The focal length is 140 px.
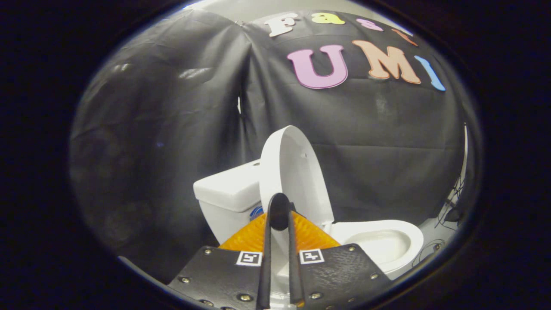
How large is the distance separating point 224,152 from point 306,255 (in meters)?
0.606

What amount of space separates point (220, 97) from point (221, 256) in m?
0.673

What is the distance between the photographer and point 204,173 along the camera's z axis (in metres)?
0.533

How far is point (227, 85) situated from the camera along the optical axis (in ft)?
1.859

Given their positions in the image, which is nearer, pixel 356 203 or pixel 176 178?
pixel 176 178

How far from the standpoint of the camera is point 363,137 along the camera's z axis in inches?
21.86

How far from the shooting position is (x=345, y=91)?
0.540 m

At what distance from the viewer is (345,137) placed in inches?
23.23

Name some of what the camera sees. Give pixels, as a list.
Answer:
- tank (228, 191)
- open bowl (383, 241)
- toilet lid (289, 172)

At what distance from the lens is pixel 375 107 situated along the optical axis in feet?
1.636

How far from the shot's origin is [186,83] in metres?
0.431

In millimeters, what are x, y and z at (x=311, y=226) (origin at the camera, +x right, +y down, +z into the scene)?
(29, 67, 112)

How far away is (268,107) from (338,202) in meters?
0.668

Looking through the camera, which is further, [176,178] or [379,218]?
[379,218]

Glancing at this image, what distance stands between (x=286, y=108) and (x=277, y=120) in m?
0.085

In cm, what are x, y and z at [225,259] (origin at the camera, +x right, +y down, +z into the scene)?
(-3.2, 6.7, 5.9)

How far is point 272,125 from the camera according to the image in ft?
2.266
